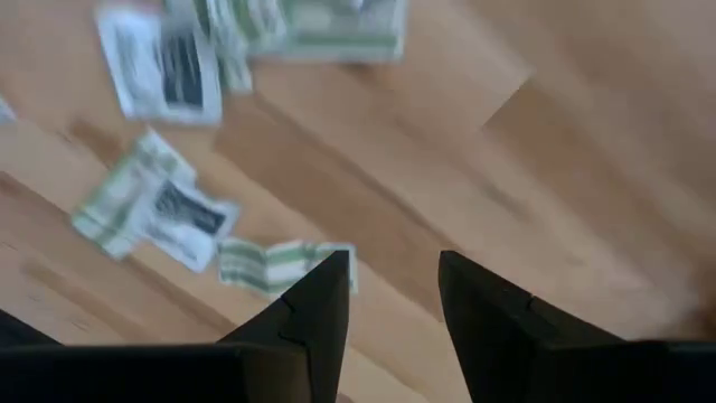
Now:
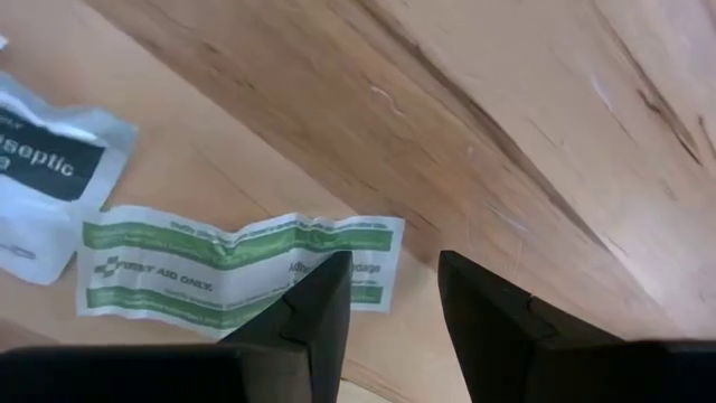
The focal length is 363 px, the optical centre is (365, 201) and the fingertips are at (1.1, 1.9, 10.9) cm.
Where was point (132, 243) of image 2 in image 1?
[234, 253]
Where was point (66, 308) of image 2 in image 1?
[212, 281]
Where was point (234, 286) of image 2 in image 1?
[271, 275]
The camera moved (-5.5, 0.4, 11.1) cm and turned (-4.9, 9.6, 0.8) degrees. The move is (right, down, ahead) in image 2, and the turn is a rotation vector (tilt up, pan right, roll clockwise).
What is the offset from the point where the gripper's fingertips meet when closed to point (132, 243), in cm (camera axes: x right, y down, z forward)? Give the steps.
Match in image 1: (234, 253)
Lens distortion: small
With the camera's turn undone = (234, 253) rotated by (4.9, -9.6, -0.8) degrees = (162, 227)
Shift in x = 162 - 132 = 30 px
Pixels from centre = 162 - 365 = -203 px
Depth = (focal length × move right - pixels from centre × move ahead) / shift = (363 × (-5.5) - (-203) × 11.1) / 30 = (-1996.5 - (-2253.3)) / 30 = 256.8 / 30 = 8.6 cm
Right of the camera = (x - centre x) × depth / focal length = (132 - 365) × 8.6 / 363 = -5.5 cm
Down from the camera = (y - centre y) × depth / focal length = (243 - 201) × 8.6 / 363 = 1.0 cm
From the fingertips = (right, down, depth) - fingertips = (-5.5, 1.0, 8.6) - (1.1, 1.9, 10.9) = (-6.6, -0.9, -2.3) cm
If I closed now, would that point be between the fingertips? no
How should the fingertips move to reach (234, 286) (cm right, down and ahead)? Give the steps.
Match in image 1: (271, 275)
Lens distortion: small
With the camera's turn undone = (271, 275) rotated by (4.9, -9.6, -0.8) degrees = (205, 248)
Shift in y = 248 - 286 = -38 px
Pixels from centre = 248 - 201 = 47 px
Depth = (focal length × move down - pixels from centre × move ahead) / shift = (363 × 0.4 - 47 × 11.1) / (-38) = (145.2 - 521.7) / (-38) = -376.5 / (-38) = 9.9 cm
Right of the camera = (x - centre x) × depth / focal length = (234 - 365) × 9.9 / 363 = -3.6 cm
Down from the camera = (y - centre y) × depth / focal length = (286 - 201) × 9.9 / 363 = 2.3 cm
From the fingertips = (right, down, depth) - fingertips = (-3.6, 2.3, 9.9) - (1.1, 1.9, 10.9) = (-4.7, 0.4, -1.0) cm
If I closed now, would that point be between the fingertips? maybe
